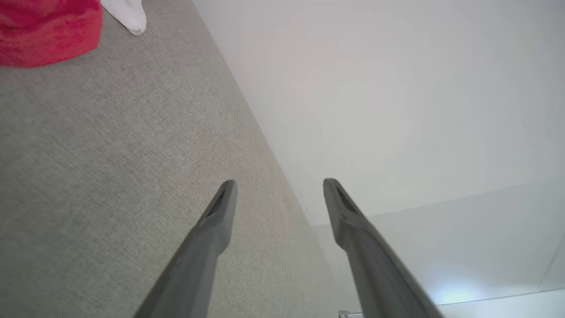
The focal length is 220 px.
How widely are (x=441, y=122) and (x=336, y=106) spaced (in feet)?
0.853

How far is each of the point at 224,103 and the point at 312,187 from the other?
499 millimetres

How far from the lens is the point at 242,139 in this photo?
32.3cm

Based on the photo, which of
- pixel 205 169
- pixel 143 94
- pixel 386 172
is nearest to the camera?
pixel 143 94

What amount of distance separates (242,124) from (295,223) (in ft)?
0.716

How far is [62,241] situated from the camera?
4.46 inches

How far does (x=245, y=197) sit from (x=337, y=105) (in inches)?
15.04

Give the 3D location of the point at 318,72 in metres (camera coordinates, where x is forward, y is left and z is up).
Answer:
(0.516, -0.089, 0.192)

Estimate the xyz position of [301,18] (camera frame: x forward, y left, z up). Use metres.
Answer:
(0.457, -0.043, 0.287)

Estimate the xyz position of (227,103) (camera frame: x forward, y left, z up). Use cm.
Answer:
(32.0, 8.0, 7.2)

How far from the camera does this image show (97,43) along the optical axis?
0.492 ft

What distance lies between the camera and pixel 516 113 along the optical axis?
18.69 inches

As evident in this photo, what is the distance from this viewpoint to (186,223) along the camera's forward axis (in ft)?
0.606

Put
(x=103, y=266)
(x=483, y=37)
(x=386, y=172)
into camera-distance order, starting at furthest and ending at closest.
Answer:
(x=386, y=172)
(x=483, y=37)
(x=103, y=266)

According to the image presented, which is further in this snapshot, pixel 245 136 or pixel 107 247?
pixel 245 136

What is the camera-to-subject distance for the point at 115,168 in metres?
0.146

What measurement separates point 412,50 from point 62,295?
60.3 centimetres

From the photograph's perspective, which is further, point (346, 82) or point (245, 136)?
point (346, 82)

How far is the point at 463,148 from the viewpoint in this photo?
21.72 inches

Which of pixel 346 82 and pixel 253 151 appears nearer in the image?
pixel 253 151

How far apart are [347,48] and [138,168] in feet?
1.552

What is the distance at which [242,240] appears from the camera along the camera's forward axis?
0.807 feet

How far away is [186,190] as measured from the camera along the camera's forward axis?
19.5 centimetres
